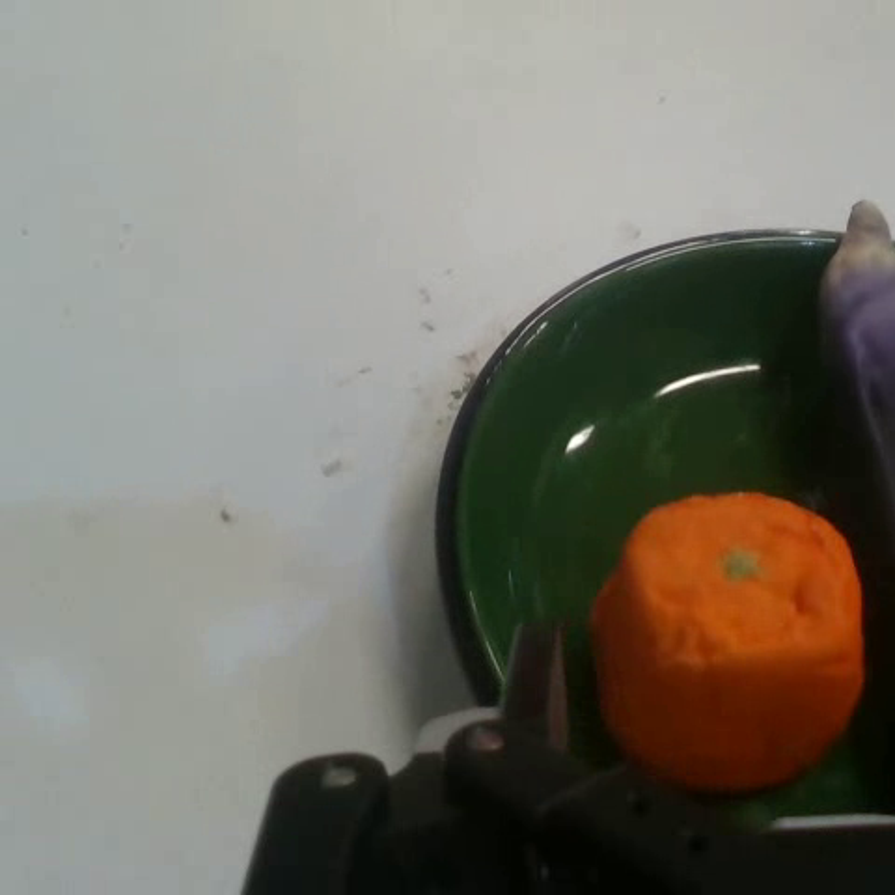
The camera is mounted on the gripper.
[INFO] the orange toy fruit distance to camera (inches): 9.3
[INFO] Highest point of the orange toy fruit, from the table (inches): 2.0
